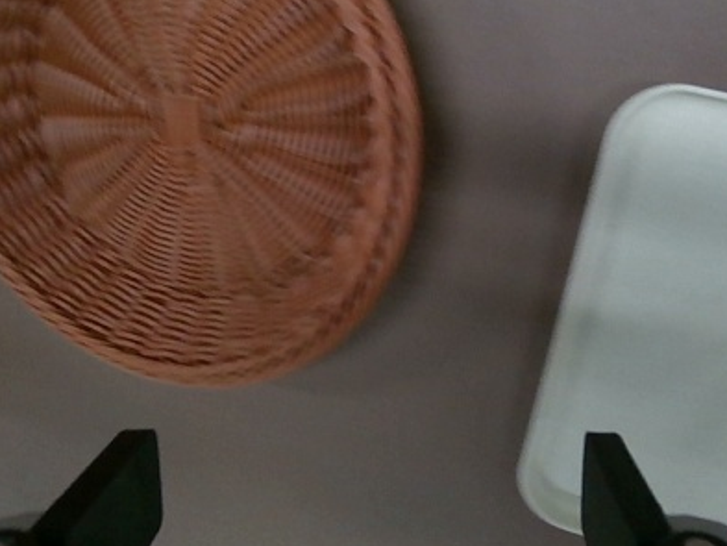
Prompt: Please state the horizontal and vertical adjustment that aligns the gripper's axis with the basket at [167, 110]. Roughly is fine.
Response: left 14 cm and up 7 cm

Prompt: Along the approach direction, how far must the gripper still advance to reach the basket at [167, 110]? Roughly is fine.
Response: 26 cm

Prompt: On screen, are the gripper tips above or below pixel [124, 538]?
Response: above

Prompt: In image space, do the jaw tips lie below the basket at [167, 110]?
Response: yes

